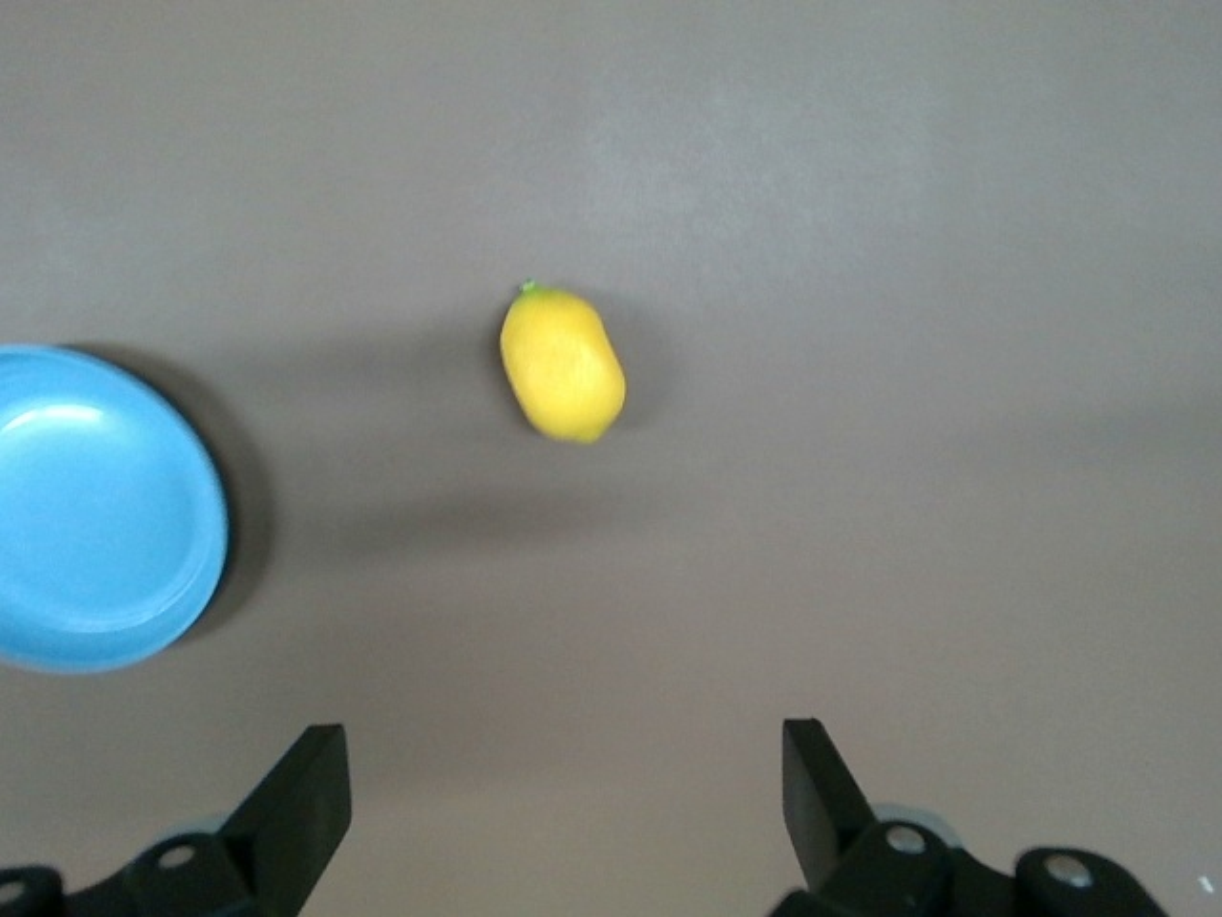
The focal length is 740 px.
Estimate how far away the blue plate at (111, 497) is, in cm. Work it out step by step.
True size: about 18.6 cm
Edge pixels: (113, 367), (113, 667)
Size in the image = 667 - 367 = 300 px
Depth = focal length * true size / size in the image = 740 * 18.6 / 300 = 45.9 cm
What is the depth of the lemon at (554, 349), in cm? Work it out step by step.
True size: about 9.6 cm
Edge pixels: (527, 284), (593, 440)
Size in the image = sqrt((593 - 527)^2 + (440 - 284)^2) = 169 px
Depth = focal length * true size / size in the image = 740 * 9.6 / 169 = 42.0 cm
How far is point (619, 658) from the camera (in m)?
0.49
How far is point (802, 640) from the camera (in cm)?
49.0
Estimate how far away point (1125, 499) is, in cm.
47.2
